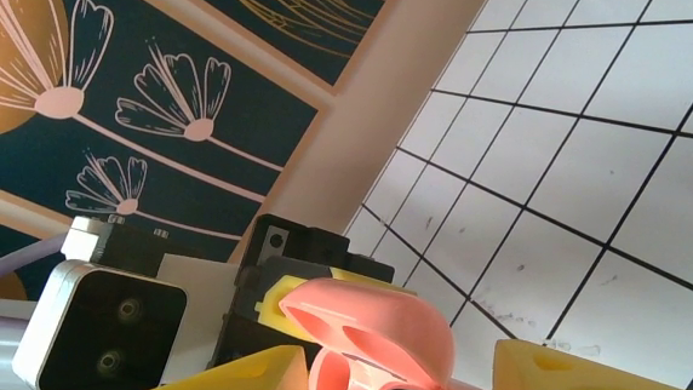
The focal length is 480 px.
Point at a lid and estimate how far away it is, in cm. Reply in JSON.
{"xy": [385, 327], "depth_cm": 10.9}
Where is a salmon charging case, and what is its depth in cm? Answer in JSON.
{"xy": [383, 385], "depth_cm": 12.0}
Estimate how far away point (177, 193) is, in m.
0.694
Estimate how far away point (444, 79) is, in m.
0.702
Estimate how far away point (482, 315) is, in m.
0.427
